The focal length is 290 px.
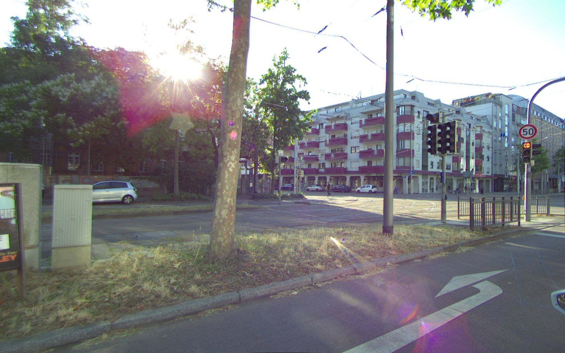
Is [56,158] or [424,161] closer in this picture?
[56,158]

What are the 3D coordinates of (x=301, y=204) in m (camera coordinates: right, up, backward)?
(1.14, -1.62, -19.20)

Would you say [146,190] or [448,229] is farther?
[146,190]

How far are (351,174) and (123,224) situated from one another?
181 feet

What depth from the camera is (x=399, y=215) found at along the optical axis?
1338cm

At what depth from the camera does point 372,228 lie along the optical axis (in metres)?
7.74

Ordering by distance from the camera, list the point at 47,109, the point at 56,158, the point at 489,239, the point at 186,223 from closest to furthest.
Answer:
the point at 489,239 → the point at 186,223 → the point at 47,109 → the point at 56,158

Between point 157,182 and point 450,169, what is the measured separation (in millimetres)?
53238

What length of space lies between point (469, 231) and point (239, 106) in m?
6.96

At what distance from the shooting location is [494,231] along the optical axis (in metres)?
8.01

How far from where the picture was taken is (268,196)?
1048 inches

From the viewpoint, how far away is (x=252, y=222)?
10.8m

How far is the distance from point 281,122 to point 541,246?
2311cm

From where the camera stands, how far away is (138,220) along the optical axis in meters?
10.8

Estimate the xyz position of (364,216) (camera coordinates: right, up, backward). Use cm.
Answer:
(355, -162, -1292)

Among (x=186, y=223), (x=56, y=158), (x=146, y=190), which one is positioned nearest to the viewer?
(x=186, y=223)

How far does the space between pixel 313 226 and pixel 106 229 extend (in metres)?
6.27

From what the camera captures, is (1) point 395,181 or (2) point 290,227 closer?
(2) point 290,227

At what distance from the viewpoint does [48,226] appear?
4.02 meters

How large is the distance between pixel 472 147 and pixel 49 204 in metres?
76.6

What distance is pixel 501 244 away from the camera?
7012 mm

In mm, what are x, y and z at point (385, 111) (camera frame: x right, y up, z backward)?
(2495, 1584, -7169)

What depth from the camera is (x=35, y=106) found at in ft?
68.6
